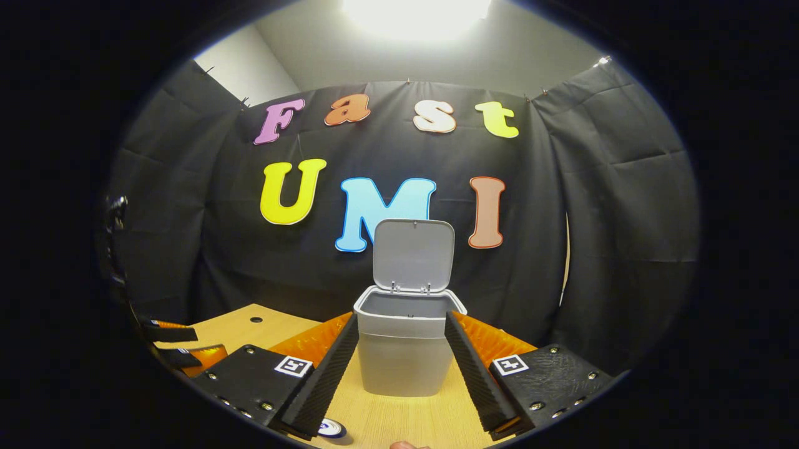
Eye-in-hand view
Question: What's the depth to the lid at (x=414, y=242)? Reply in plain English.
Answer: The z-distance from the camera to the lid at (x=414, y=242) is 18 in.

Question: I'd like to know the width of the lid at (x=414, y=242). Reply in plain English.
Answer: In reality, the lid at (x=414, y=242) is 8 in wide.

